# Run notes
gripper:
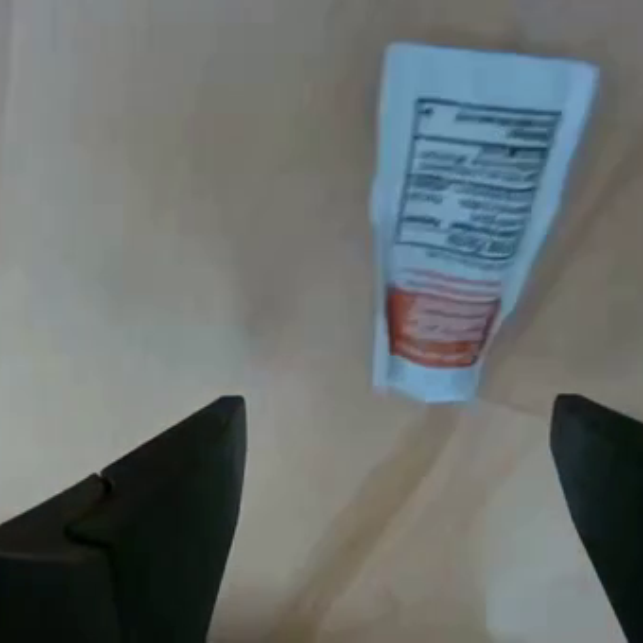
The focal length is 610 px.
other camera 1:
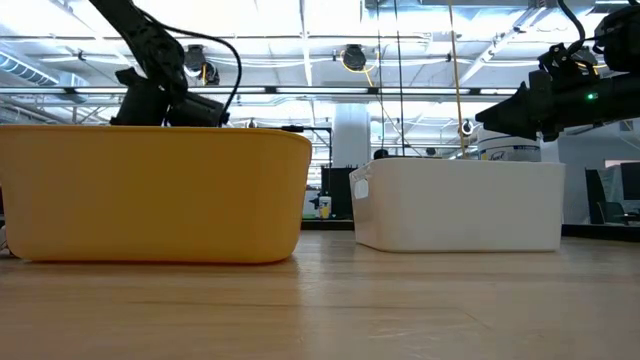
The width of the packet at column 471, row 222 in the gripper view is 2.7 centimeters.
